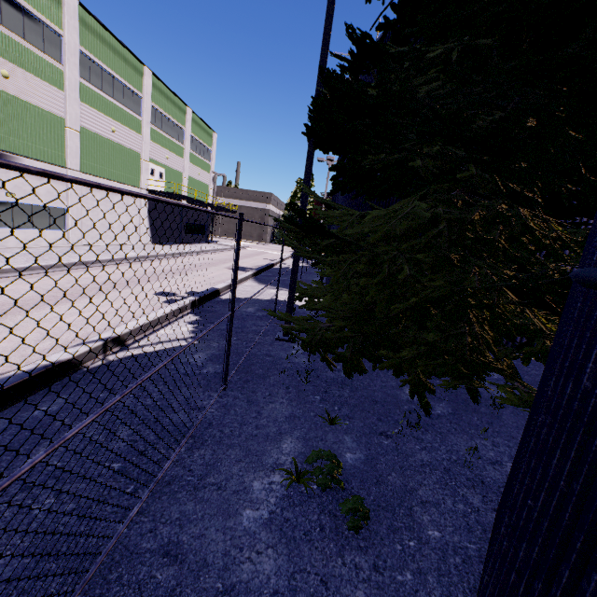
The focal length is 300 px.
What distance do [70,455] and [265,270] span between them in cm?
2041

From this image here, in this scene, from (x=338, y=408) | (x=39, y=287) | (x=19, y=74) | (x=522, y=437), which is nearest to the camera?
(x=522, y=437)

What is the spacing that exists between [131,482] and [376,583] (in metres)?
2.70

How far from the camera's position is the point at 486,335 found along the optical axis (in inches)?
215

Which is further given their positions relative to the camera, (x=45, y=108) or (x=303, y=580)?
(x=45, y=108)

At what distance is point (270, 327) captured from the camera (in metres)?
9.38

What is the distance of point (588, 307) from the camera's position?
1.79m

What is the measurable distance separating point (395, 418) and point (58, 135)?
24.7m

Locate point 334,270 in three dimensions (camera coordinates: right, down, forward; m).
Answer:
(0.75, -0.57, 6.21)

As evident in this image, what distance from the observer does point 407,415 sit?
18.0 feet

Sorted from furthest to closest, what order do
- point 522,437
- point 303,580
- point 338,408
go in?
1. point 338,408
2. point 522,437
3. point 303,580

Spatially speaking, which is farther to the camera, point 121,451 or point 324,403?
point 324,403

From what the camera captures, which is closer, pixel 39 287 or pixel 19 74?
pixel 39 287

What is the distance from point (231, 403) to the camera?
16.8 feet

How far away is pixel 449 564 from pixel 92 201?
89.9 feet

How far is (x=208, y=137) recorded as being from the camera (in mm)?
39812

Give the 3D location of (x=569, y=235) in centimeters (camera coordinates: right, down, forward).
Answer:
(429, -100, 473)

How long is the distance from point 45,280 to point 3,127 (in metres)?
10.7

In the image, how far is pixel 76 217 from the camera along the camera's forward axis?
2070 centimetres

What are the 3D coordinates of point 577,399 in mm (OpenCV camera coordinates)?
(1498, 543, 1601)

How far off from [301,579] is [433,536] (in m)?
1.54

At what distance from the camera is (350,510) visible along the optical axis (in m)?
3.17

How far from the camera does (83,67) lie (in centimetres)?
1988
